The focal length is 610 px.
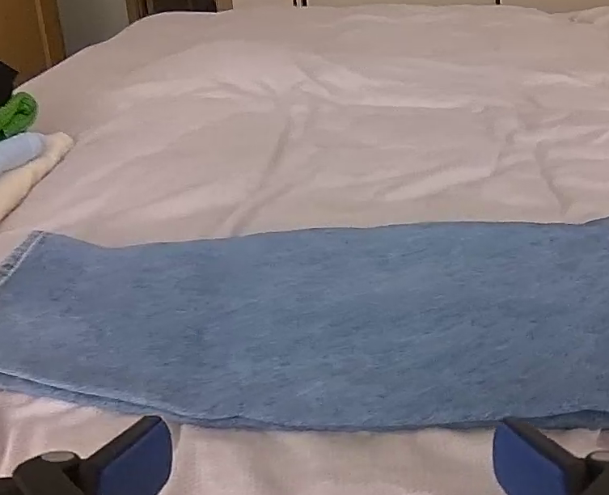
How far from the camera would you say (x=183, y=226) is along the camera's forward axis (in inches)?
19.81

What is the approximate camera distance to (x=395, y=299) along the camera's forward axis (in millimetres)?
365

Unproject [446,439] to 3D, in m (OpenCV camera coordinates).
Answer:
(0.069, 0.094, 0.280)

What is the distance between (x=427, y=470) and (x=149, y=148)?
497 mm

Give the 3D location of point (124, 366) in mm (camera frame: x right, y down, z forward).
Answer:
(-105, 68, 337)

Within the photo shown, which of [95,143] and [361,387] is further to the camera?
[95,143]

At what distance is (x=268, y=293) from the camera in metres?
0.384

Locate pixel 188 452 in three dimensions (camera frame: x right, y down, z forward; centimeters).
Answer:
(-5.9, 10.1, 28.6)

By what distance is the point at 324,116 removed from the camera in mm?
706

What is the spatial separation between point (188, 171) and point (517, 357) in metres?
0.390

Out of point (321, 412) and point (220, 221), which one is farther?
point (220, 221)

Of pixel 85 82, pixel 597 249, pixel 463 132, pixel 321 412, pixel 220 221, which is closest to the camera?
pixel 321 412

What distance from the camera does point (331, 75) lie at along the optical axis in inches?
30.75

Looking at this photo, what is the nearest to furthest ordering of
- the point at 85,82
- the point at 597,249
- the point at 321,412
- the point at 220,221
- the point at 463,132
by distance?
the point at 321,412, the point at 597,249, the point at 220,221, the point at 463,132, the point at 85,82

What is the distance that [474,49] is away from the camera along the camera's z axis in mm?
915

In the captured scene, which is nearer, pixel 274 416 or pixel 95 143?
pixel 274 416

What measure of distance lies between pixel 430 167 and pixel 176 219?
9.72 inches

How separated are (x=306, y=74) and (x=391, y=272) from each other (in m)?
0.467

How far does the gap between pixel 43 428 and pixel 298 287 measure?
180 mm

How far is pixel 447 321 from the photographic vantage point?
1.130ft

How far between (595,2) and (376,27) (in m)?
1.190

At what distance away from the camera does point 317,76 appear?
779 mm

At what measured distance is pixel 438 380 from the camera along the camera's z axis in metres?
0.307
